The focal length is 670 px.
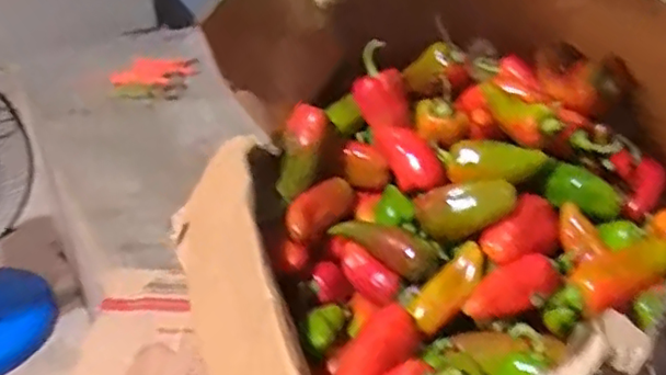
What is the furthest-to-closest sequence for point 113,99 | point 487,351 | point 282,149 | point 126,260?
point 113,99, point 126,260, point 282,149, point 487,351

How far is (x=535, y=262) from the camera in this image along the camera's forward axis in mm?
467

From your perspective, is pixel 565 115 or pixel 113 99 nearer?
pixel 565 115

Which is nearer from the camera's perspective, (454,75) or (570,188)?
(570,188)

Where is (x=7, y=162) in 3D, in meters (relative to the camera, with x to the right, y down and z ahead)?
(-0.556, -0.042, 1.146)

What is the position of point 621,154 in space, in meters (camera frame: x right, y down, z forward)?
(0.223, -0.026, 0.520)

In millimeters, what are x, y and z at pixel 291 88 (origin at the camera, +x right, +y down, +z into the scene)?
(-35, -86, 580)

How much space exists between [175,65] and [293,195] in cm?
78.7

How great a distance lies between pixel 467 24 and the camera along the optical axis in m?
0.62

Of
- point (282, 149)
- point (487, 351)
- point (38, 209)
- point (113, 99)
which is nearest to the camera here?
point (487, 351)

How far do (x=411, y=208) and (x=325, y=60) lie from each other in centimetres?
15.3

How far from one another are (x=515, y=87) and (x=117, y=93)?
2.695 feet

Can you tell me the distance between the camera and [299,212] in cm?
51.5

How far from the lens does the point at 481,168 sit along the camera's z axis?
504 mm

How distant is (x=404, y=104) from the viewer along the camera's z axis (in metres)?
0.58

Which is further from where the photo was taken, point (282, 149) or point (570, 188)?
point (282, 149)

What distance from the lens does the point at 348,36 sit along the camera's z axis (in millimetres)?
582

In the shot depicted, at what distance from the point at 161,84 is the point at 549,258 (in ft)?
3.01

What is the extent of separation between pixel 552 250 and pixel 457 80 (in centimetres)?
17.2

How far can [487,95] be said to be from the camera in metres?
0.53

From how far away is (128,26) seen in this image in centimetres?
242.8

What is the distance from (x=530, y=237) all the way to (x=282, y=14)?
0.844ft

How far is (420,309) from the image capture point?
0.48 m
